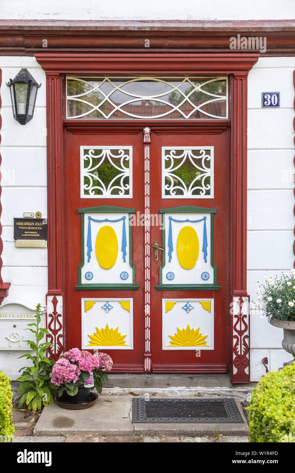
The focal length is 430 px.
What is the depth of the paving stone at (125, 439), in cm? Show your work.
Edge pixels: (104, 439), (141, 439)
Real span ≈ 31.7 cm
Span in pixels = 141 − 104 = 37 px
Depth = focal length × real span ÷ span in pixels = 430 × 31.7 ÷ 37 = 368.4 cm
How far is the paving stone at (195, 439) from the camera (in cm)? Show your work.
Edge pixels: (180, 439), (214, 439)
Real span ≈ 29.6 cm
Span in pixels = 214 − 180 = 34 px
Depth = focal length × real span ÷ span in pixels = 430 × 29.6 ÷ 34 = 374.4 cm
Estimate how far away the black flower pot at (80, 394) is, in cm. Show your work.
Edge pixels: (68, 396), (90, 396)
Real span ≈ 20.5 cm
Span in pixels = 90 − 68 = 22 px
Depth = focal length × real span ÷ span in pixels = 430 × 20.5 ÷ 22 = 400.7 cm
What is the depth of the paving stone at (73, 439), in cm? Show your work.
Edge pixels: (65, 438), (82, 438)
Real span ≈ 14.5 cm
Span in pixels = 82 − 65 = 17 px
Depth = focal length × real span ÷ span in pixels = 430 × 14.5 ÷ 17 = 366.8 cm
